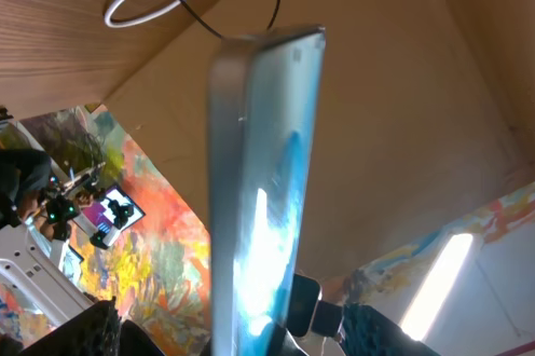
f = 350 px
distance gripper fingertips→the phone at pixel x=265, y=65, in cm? The phone at pixel x=265, y=65 is 7 centimetres away.
